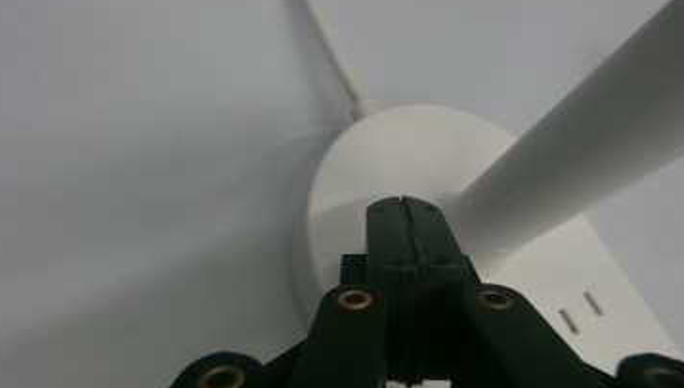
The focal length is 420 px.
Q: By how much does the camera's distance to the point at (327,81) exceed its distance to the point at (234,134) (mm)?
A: Roughly 23 mm.
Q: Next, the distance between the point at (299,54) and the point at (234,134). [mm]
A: Roughly 51 mm.
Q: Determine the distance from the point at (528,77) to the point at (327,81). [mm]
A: Roughly 114 mm.
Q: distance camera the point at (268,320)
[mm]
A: Roughly 128 mm.
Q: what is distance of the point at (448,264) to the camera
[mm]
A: Roughly 75 mm.
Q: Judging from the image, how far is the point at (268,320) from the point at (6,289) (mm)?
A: Roughly 71 mm.
